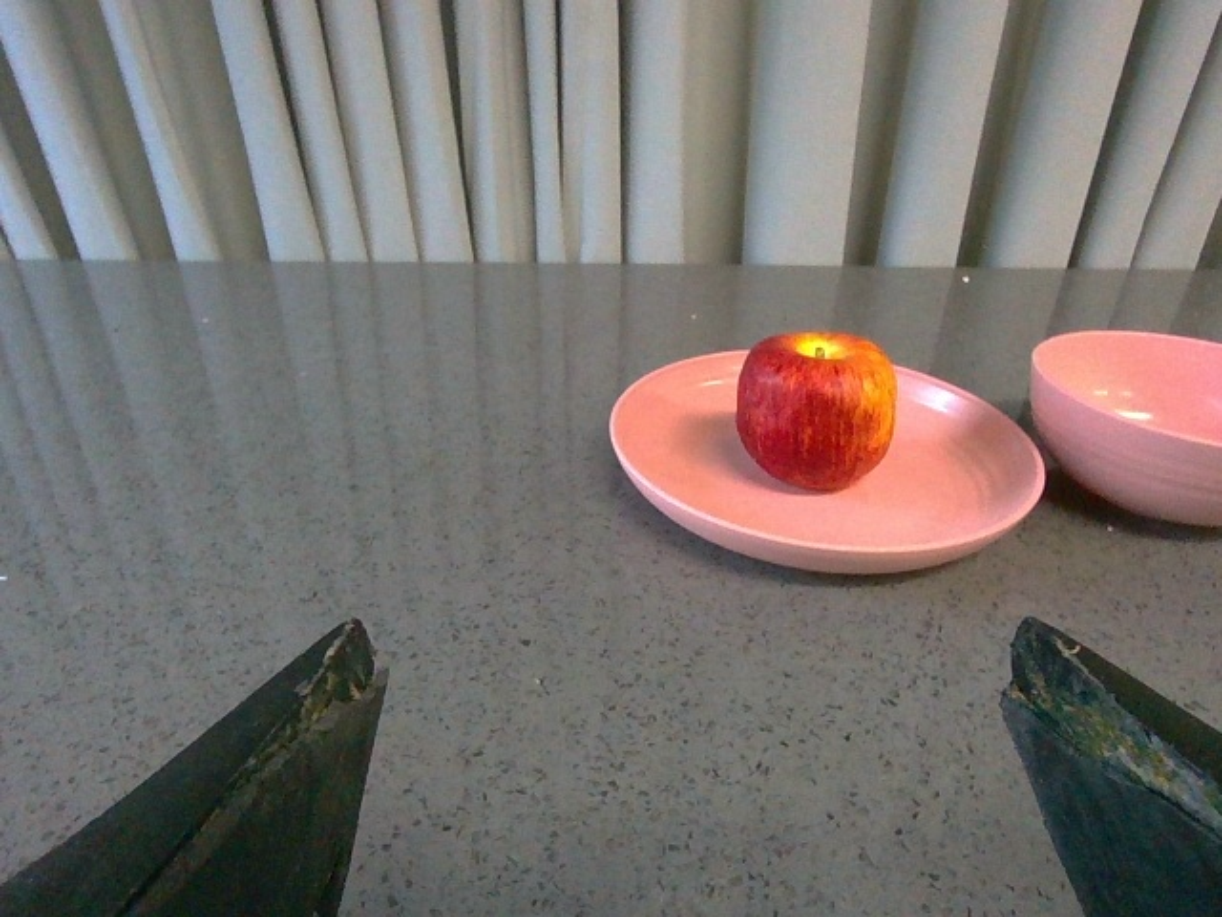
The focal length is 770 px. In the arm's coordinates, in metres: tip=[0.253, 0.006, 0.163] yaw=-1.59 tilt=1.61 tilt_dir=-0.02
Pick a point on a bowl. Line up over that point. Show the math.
Bowl: pixel (1159, 463)
Going straight down, the gripper lands: below the image
Gap right in the image ≈ 0.210 m
Gap up in the image ≈ 0.185 m
Image right, in the arm's axes = (cos(yaw), sin(yaw)) = (cos(-1.59), sin(-1.59)) = (-0.019, -1.000)
Image up, in the arm's axes = (-sin(yaw), cos(yaw)) = (1.000, -0.019)
Move = gap right · image right + gap up · image up = 0.210 · (-0.019, -1.000) + 0.185 · (1.000, -0.019) = (0.181, -0.214) m
Target = tip + move = (0.253, 0.006) + (0.181, -0.214) = (0.434, -0.208) m
Distance to move = √(0.181² + (-0.214)²) = 0.280 m
Lined up to begin with (within 0.02 m)? 0.280 ≥ 0.02, so no
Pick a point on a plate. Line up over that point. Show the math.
Plate: pixel (957, 482)
Going straight down, the gripper lands: below the image
Gap right in the image ≈ 0.156 m
Gap up in the image ≈ 0.229 m
Image right, in the arm's axes = (cos(yaw), sin(yaw)) = (cos(-1.59), sin(-1.59)) = (-0.019, -1.000)
Image up, in the arm's axes = (-sin(yaw), cos(yaw)) = (1.000, -0.019)
Move = gap right · image right + gap up · image up = 0.156 · (-0.019, -1.000) + 0.229 · (1.000, -0.019) = (0.226, -0.160) m
Target = tip + move = (0.253, 0.006) + (0.226, -0.160) = (0.479, -0.154) m
Distance to move = √(0.226² + (-0.160)²) = 0.277 m
Lined up to begin with (within 0.02 m)? 0.277 ≥ 0.02, so no
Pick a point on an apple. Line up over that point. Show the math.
Apple: pixel (816, 390)
Going straight down, the gripper lands: below the image
Gap right in the image ≈ 0.078 m
Gap up in the image ≈ 0.214 m
Image right, in the arm's axes = (cos(yaw), sin(yaw)) = (cos(-1.59), sin(-1.59)) = (-0.019, -1.000)
Image up, in the arm's axes = (-sin(yaw), cos(yaw)) = (1.000, -0.019)
Move = gap right · image right + gap up · image up = 0.078 · (-0.019, -1.000) + 0.214 · (1.000, -0.019) = (0.213, -0.082) m
Target = tip + move = (0.253, 0.006) + (0.213, -0.082) = (0.466, -0.076) m
Distance to move = √(0.213² + (-0.082)²) = 0.228 m
Lined up to begin with (within 0.02 m)? 0.228 ≥ 0.02, so no
